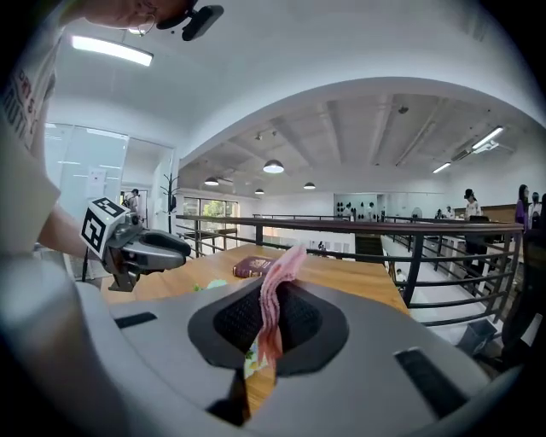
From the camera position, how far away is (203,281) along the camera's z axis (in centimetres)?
45.4

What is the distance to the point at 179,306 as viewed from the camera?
50 mm

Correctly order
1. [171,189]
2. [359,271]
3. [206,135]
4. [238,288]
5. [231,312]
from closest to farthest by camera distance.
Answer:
[231,312] < [238,288] < [359,271] < [206,135] < [171,189]

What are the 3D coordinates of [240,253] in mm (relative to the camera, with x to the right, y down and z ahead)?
(-221, 253, 821)

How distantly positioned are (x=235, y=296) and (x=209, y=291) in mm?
20

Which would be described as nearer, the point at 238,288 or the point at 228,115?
the point at 238,288

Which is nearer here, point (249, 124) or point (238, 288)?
point (238, 288)

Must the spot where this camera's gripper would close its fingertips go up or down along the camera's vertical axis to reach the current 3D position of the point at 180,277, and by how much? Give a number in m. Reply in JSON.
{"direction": "down", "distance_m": 0.210}

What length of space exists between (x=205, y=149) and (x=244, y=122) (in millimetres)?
1007

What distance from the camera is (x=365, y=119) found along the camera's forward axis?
241.6 centimetres

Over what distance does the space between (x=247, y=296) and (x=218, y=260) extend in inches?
27.55

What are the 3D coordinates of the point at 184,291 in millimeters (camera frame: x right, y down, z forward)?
(-314, 268, 366)

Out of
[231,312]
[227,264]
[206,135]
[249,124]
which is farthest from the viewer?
[206,135]

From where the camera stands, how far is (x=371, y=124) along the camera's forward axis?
2480mm

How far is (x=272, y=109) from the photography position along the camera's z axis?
1132 millimetres

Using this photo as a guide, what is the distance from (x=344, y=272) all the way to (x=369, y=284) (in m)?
0.140

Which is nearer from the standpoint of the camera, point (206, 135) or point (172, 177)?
point (206, 135)

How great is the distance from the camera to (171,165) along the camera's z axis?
6.693 feet

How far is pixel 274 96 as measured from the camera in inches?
41.48

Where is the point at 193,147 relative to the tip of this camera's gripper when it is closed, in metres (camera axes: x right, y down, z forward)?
(-1.432, -1.277, 1.839)

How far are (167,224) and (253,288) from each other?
2.704m

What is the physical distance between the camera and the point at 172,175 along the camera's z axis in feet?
6.825

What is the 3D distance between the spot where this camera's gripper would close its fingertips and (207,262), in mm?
676

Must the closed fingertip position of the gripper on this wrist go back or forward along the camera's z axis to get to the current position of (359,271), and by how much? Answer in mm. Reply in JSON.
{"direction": "forward", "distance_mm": 431}

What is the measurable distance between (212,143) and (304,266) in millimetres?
2105

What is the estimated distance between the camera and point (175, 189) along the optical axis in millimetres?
2049

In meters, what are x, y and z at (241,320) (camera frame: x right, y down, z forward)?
(-0.021, 0.067, 0.068)
